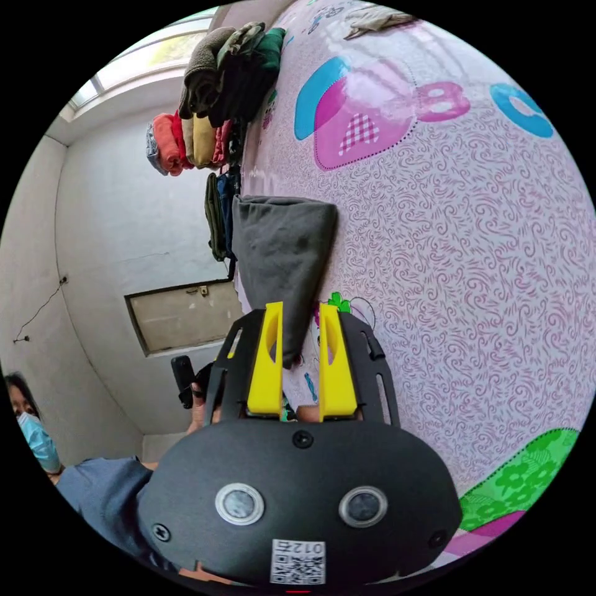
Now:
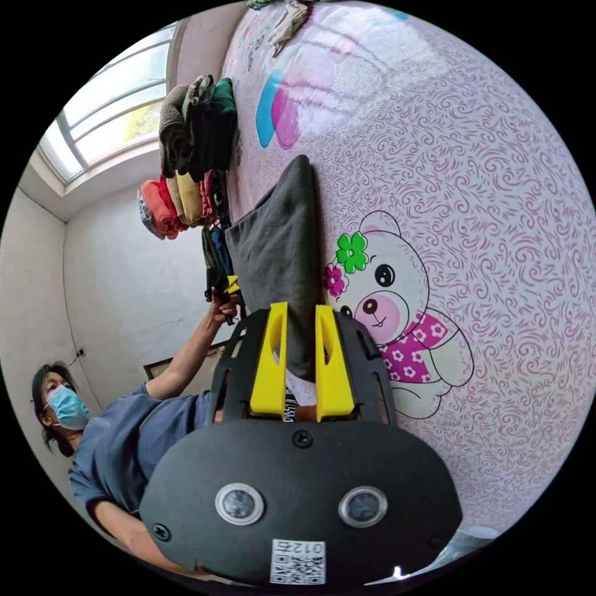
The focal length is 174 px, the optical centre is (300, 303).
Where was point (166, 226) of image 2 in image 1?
[171, 164]
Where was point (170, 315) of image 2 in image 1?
[157, 248]
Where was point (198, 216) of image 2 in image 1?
[207, 160]
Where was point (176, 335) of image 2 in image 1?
[159, 269]
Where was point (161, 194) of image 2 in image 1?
[173, 129]
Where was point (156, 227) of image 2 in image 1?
[161, 163]
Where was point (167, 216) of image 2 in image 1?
[174, 154]
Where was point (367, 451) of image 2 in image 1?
on the gripper
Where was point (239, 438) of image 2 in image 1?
on the gripper
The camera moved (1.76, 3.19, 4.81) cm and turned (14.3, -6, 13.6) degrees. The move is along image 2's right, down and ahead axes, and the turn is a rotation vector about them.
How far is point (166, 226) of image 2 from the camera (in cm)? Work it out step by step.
Match in image 1: (171, 164)
Lens distortion: too large to triangulate
Estimated depth ≈ 74.1 cm
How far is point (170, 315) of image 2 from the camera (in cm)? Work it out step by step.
Match in image 1: (157, 248)
Lens distortion: too large to triangulate
Estimated depth ≈ 180.9 cm
